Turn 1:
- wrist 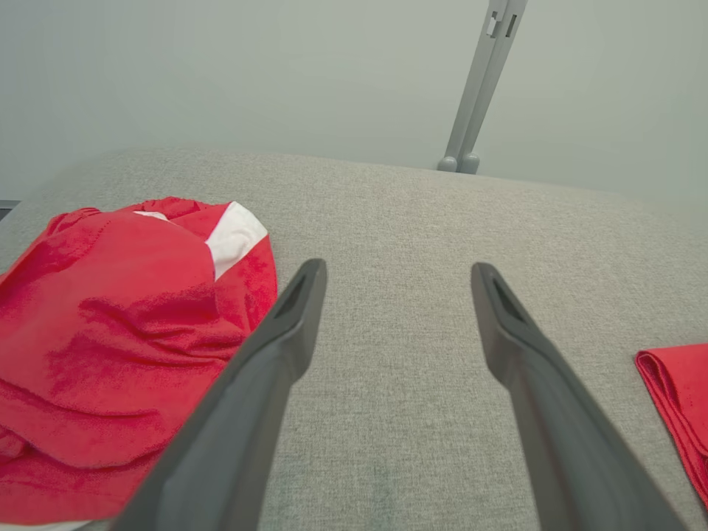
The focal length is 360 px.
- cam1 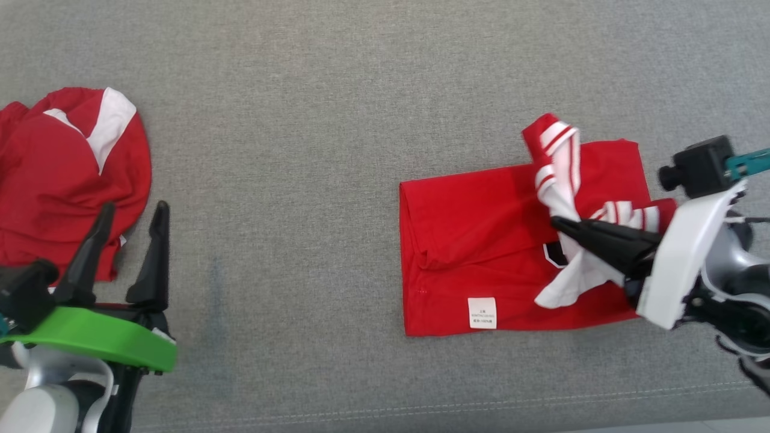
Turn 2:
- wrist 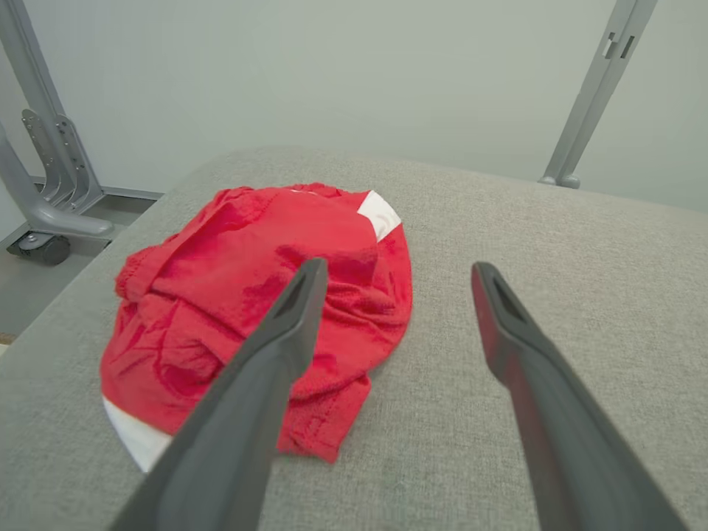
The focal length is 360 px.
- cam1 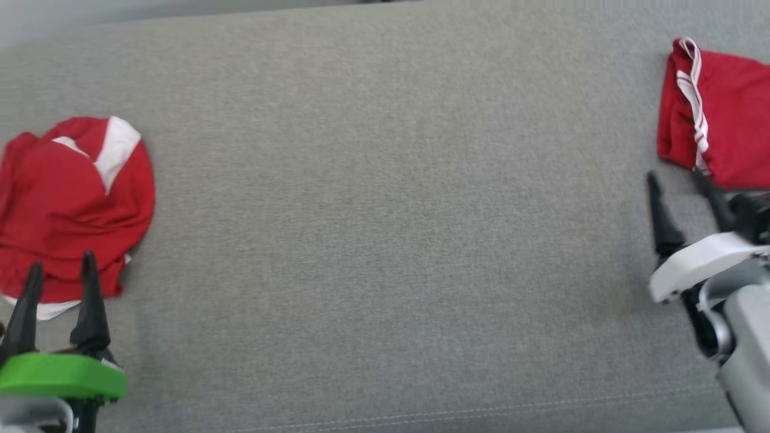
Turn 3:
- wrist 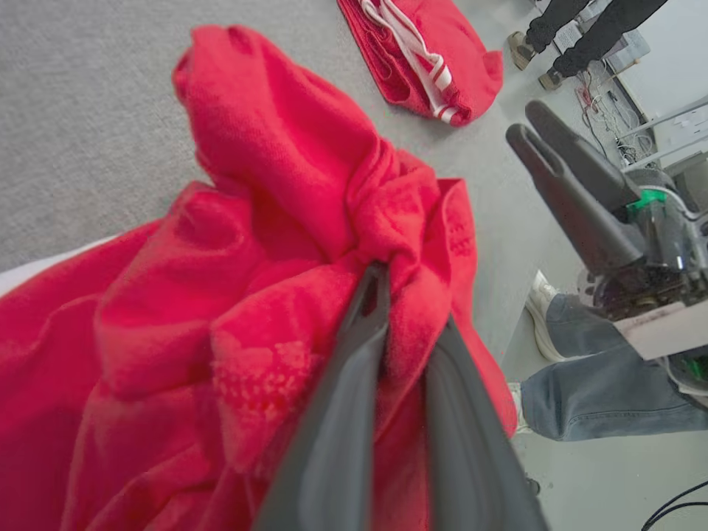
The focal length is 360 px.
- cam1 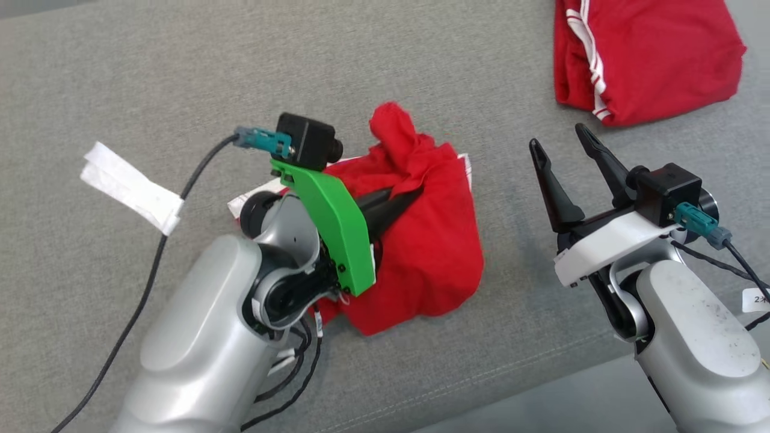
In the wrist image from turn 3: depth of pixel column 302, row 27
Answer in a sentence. Pixel column 302, row 27 sits about 27.3cm away.
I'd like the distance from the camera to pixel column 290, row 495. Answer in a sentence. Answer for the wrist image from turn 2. The camera is 16.5cm from pixel column 290, row 495.
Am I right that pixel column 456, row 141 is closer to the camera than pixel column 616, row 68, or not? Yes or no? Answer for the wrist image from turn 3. Yes.
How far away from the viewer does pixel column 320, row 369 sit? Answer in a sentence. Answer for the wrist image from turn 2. It's roughly 16.9cm from the lens.
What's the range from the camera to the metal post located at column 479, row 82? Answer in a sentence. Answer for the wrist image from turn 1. I'd say 61.7cm.
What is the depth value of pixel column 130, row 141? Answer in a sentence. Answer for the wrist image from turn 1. I'd say 64.6cm.
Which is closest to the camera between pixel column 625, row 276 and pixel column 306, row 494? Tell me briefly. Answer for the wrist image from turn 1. Pixel column 306, row 494, by the look of it.
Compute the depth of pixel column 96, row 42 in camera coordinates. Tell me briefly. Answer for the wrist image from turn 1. About 53.6cm.
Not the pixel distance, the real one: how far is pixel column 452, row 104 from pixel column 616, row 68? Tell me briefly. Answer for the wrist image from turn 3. Somewhere around 359.8cm.
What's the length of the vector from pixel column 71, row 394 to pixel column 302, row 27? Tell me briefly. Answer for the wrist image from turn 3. Around 27.8cm, point to point.
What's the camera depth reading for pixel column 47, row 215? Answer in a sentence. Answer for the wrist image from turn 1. Pixel column 47, row 215 sits about 31.0cm away.
